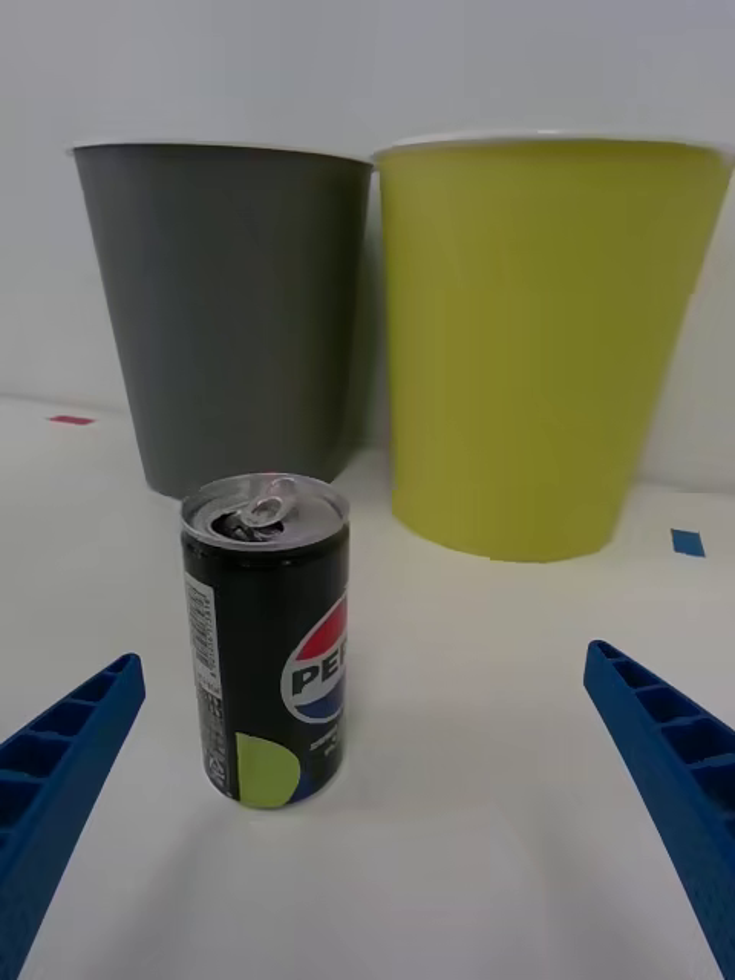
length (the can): 11.3 cm
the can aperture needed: 4.8 cm
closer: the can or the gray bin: the can
